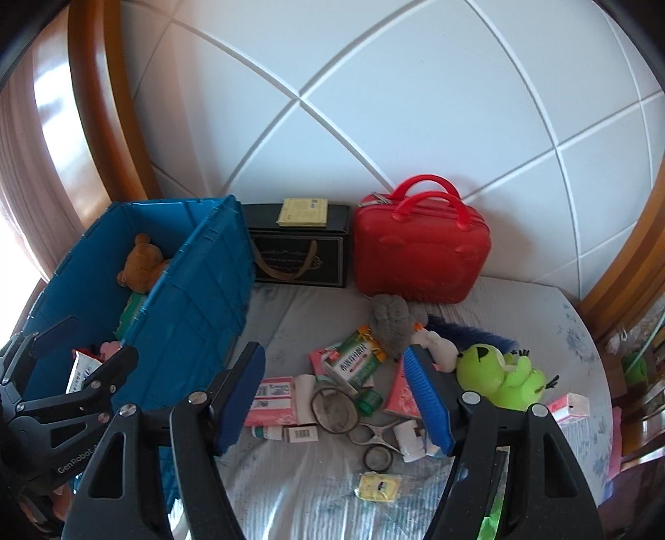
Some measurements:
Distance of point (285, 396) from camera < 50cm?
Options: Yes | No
Yes
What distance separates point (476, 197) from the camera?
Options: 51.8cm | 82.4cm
51.8cm
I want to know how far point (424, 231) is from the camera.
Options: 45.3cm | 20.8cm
45.3cm
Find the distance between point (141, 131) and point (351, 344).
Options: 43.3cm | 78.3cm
78.3cm
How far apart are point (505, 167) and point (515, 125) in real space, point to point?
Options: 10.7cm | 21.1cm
10.7cm
